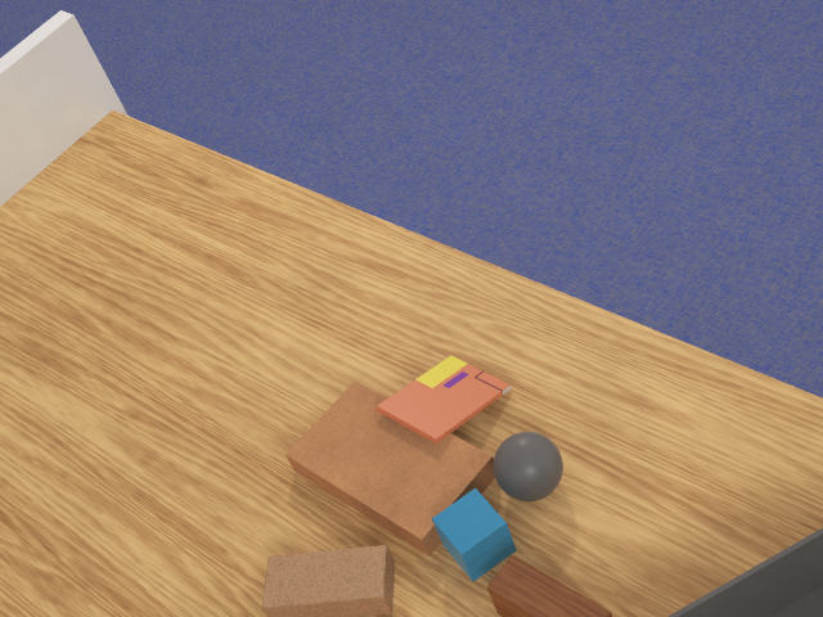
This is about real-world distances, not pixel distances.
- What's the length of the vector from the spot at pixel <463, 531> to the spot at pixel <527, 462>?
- 5.7 centimeters
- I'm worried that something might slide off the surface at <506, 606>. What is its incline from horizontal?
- 89 deg
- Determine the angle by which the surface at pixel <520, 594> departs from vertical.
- 90 deg
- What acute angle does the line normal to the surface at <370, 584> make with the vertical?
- 0 deg
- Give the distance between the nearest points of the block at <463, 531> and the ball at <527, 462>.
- 1.4 centimeters
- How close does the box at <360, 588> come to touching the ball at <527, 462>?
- 7.7 centimeters
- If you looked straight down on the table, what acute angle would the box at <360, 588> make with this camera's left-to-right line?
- 2 deg
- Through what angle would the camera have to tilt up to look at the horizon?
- 46 deg
